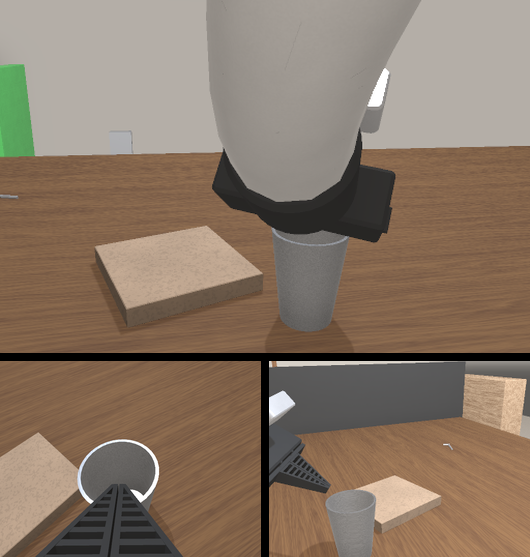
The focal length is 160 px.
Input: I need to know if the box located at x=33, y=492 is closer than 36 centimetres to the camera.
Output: Yes
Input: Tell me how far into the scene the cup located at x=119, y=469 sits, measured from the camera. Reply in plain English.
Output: The distance from the camera to the cup located at x=119, y=469 is 19.8 centimetres.
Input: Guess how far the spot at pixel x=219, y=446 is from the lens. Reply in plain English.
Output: The spot at pixel x=219, y=446 is at a depth of 26.2 centimetres.
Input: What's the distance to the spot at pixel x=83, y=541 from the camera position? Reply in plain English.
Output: From the viewpoint of this photo, the spot at pixel x=83, y=541 is 6.4 centimetres away.
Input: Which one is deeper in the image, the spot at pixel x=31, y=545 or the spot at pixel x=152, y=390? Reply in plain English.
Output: Seen from the camera, of the spot at pixel x=152, y=390 and the spot at pixel x=31, y=545 the further one is the spot at pixel x=152, y=390.
